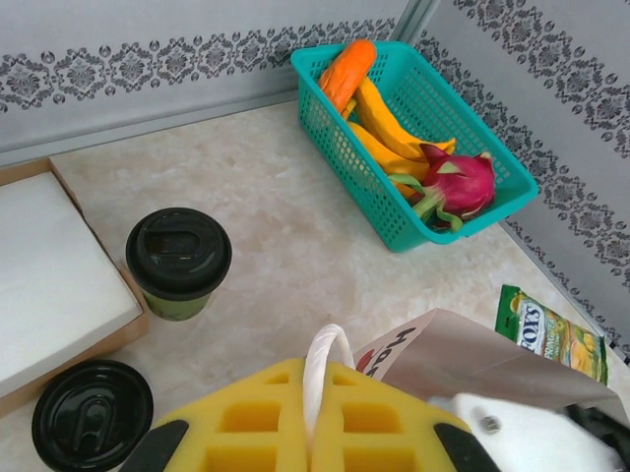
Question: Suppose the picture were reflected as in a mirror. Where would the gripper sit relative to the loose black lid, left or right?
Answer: left

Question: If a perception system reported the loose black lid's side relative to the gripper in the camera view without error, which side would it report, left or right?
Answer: left

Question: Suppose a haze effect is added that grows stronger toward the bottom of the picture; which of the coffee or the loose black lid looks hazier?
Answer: the loose black lid

